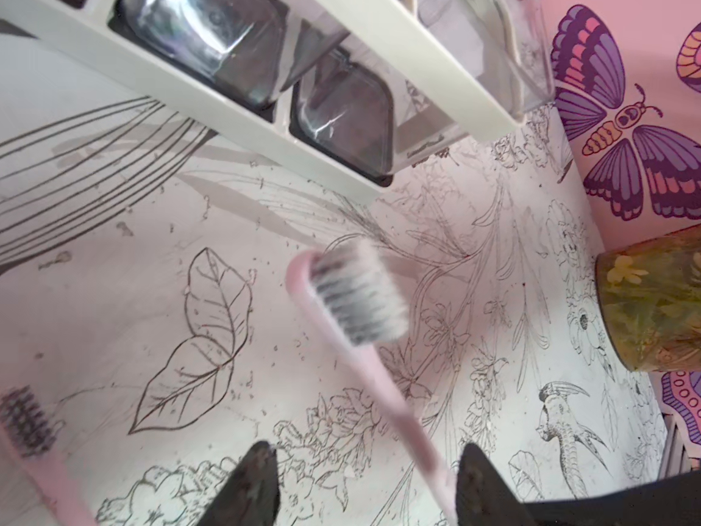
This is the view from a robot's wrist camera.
Prompt: Left or right of the claw is the toothbrush @ x=17, y=412?
Response: left

Prompt: How far past the fingertips, in the pointing direction, is the toothbrush @ x=17, y=412? I need it in m. Number only.
Response: 0.018

